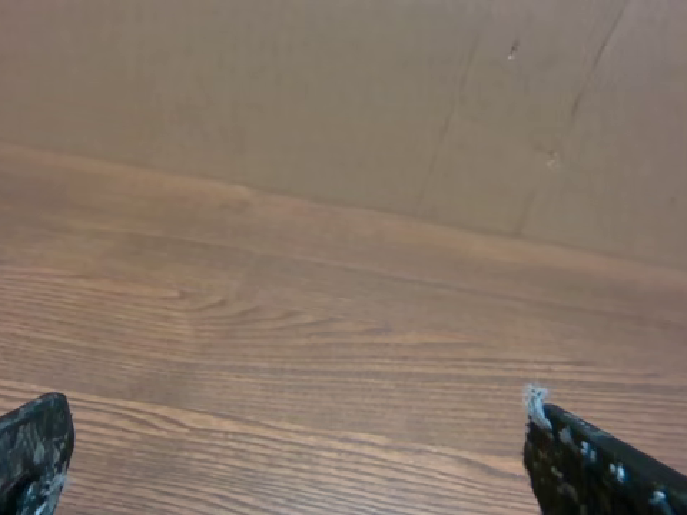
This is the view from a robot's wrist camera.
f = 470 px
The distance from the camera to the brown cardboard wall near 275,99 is 56.5 centimeters.
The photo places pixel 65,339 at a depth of 31.3 centimeters.
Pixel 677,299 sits 59.6 centimeters from the camera.
